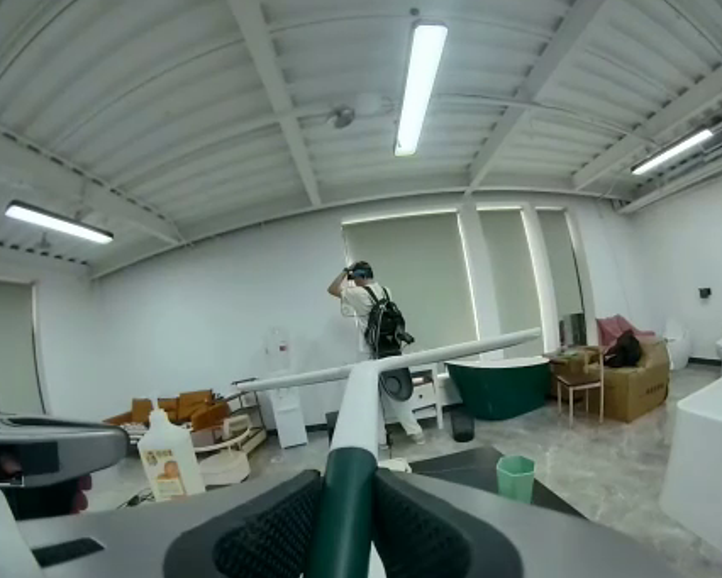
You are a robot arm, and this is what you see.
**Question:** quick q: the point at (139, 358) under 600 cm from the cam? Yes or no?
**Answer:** yes

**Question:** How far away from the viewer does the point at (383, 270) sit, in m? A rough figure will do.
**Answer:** 3.38

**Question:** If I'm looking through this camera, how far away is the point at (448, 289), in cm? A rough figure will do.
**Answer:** 336

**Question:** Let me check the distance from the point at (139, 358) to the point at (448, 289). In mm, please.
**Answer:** 4554

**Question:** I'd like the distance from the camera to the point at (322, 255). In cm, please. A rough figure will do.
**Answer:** 334

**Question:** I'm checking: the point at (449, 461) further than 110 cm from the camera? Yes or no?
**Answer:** no

